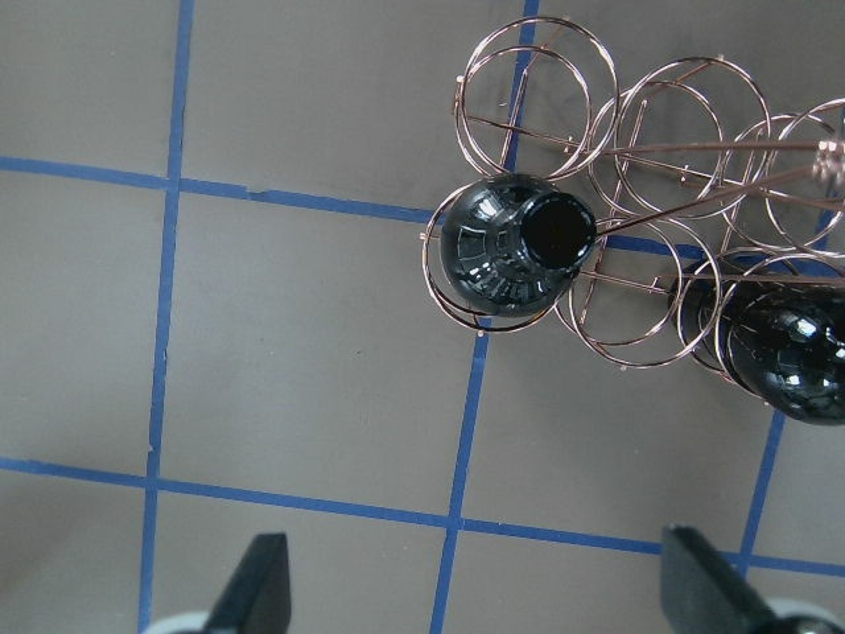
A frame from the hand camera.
Prompt: Homework: in the wrist camera image, how far above or below the gripper axis is the bottle at (518, 237) (inches)?
Response: up 3.2

Prompt: Tell me which way, left or right, the TCP should go for the bottle at (518, 237).
Response: right

Prompt: what depth is the bottle at (518, 237) at
Use inches. Leave out the unit.
Response: 8.1

